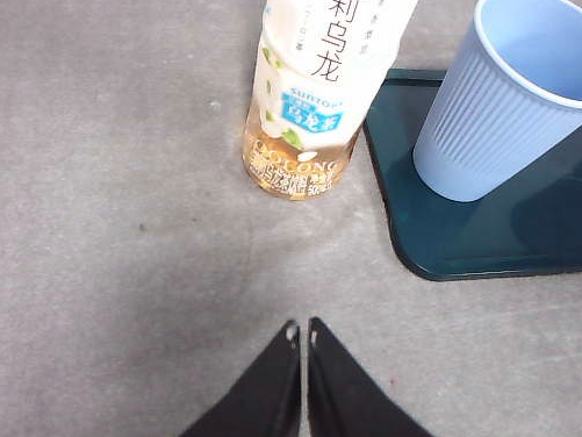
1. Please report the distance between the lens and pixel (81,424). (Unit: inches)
about 9.6 inches
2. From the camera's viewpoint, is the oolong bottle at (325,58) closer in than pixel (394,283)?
yes
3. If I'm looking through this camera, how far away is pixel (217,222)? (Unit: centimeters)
about 30.7 centimeters
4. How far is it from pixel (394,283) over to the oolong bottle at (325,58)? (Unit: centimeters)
about 14.6 centimeters
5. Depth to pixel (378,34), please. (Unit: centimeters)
about 21.8 centimeters
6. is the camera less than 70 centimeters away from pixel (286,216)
yes
